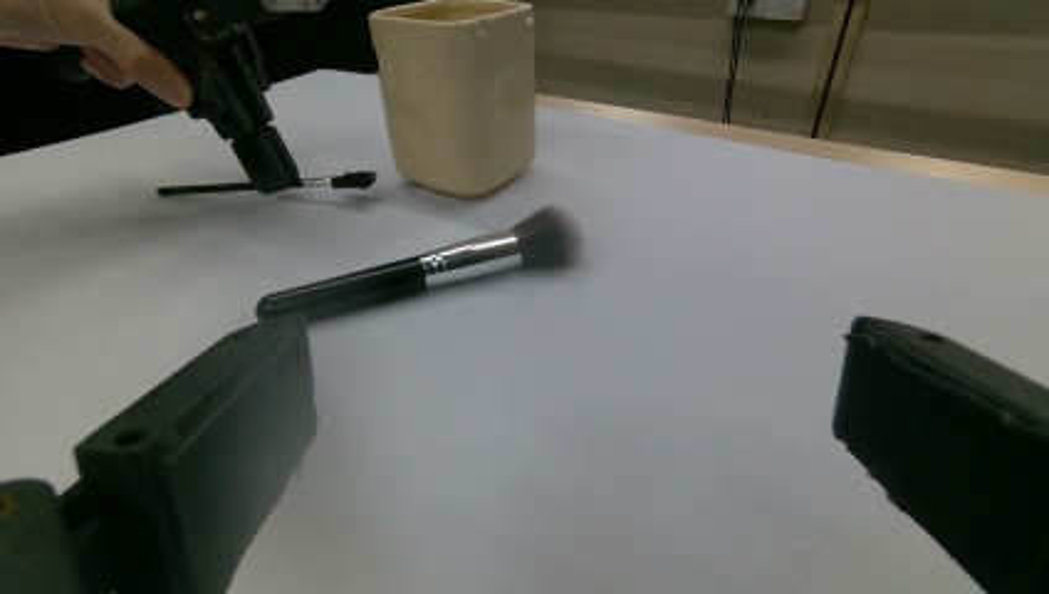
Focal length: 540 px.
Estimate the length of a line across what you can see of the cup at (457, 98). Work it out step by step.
True size: about 9.5 cm
Edge pixels: (384, 101), (533, 96)
Size in the image = sqrt((533 - 384)^2 + (101 - 96)^2) = 149 px
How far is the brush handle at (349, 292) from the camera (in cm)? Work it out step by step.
True size: about 7.9 cm
Edge pixels: (259, 315), (424, 273)
Size in the image = sqrt((424 - 259)^2 + (315 - 273)^2) = 170 px
Depth = focal length * true size / size in the image = 540 * 7.9 / 170 = 25.1 cm
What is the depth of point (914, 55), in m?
1.195
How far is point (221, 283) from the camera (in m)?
0.288
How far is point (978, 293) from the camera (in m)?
0.254
